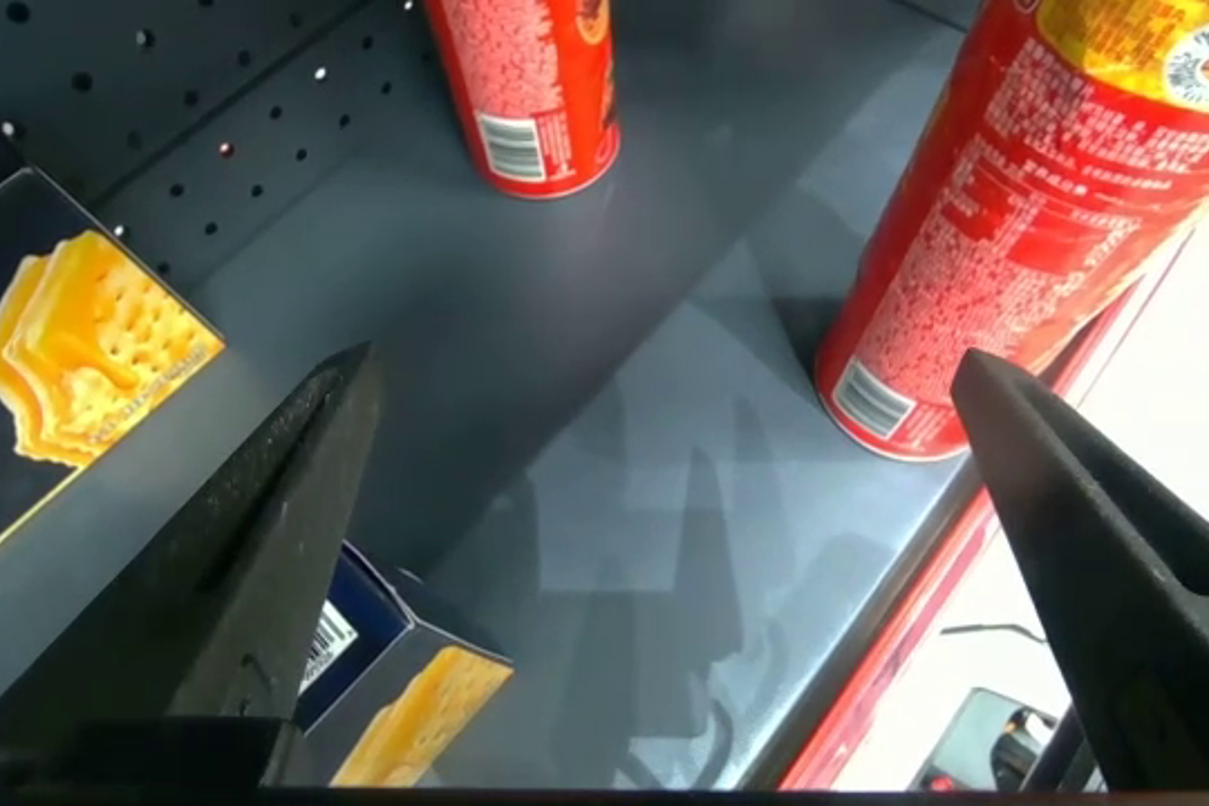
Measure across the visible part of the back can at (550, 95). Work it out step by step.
Actual span ≈ 6.3 cm
Edge pixels: (452, 102), (613, 91)
Span in pixels = √((613 - 452)² + (102 - 91)²) = 161 px
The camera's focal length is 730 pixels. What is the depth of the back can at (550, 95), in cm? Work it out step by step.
Depth = focal length × actual span / span in pixels = 730 × 6.3 / 161 = 28.6 cm
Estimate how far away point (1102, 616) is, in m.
0.086
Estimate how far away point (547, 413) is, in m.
0.275
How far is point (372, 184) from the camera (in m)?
0.322
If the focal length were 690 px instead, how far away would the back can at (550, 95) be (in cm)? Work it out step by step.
Depth = focal length × actual span / span in pixels = 690 × 6.3 / 161 = 27.0 cm
